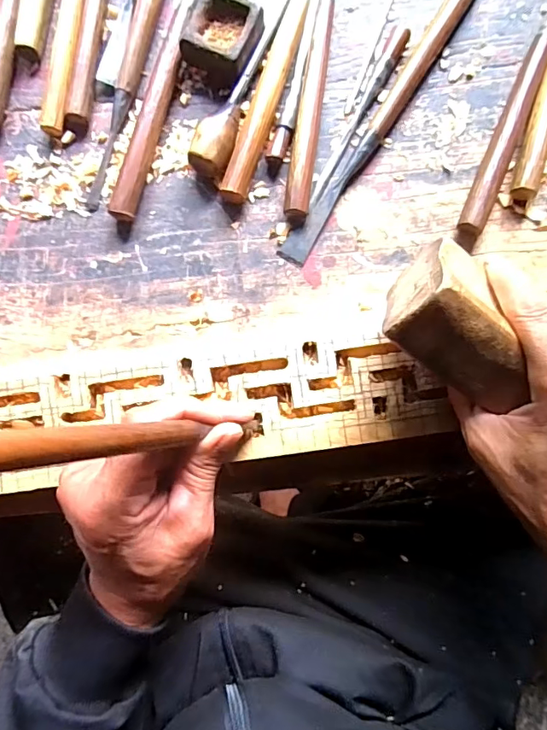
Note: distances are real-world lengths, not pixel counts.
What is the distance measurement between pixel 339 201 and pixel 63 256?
20.4cm

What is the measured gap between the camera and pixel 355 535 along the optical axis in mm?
453

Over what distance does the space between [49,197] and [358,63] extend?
0.819ft

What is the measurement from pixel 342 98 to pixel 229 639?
0.407 meters

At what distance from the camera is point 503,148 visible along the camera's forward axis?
0.343 m

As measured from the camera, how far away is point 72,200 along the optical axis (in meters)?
0.362

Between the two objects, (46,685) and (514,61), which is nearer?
(46,685)

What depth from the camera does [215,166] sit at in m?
0.343

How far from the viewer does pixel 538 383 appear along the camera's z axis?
0.790 feet

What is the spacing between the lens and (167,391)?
1.052ft

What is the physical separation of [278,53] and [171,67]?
7.8 centimetres

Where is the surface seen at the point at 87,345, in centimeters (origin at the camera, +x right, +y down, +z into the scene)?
(-13.3, -1.4, 35.2)

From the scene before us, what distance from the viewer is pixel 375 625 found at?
42.1cm

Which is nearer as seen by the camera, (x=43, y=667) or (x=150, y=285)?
(x=43, y=667)

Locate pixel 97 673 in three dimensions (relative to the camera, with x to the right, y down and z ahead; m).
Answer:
(-0.099, 0.173, 0.278)

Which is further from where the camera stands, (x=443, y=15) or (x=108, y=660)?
(x=443, y=15)

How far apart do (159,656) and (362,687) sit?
0.154 m

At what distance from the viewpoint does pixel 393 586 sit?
16.96 inches

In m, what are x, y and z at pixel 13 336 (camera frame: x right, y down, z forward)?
(-0.188, -0.020, 0.355)

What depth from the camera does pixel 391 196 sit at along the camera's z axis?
1.178 ft

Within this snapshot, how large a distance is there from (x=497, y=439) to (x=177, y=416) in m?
0.171
